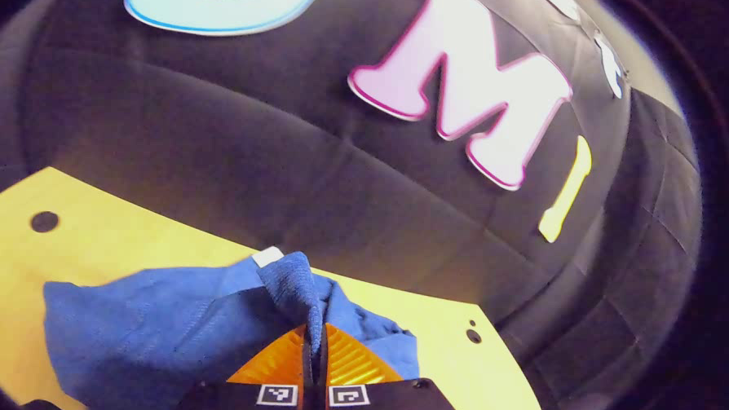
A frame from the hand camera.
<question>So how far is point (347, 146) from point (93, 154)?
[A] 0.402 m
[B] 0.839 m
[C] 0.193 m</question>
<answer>A</answer>
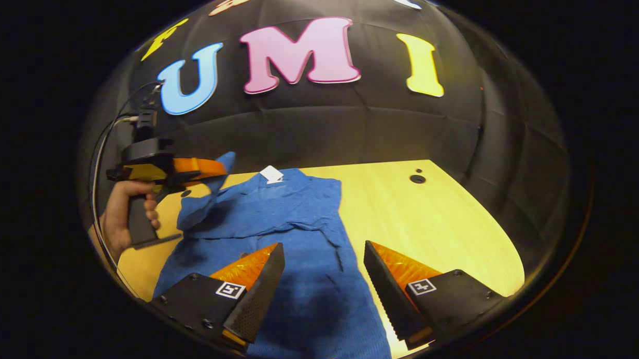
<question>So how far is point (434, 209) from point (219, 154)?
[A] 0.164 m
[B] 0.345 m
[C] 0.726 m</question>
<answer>C</answer>
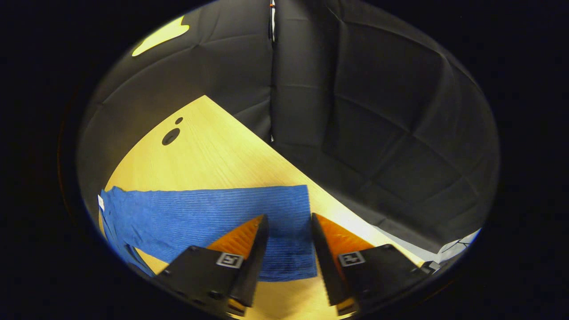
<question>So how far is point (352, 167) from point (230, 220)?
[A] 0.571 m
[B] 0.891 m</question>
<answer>A</answer>
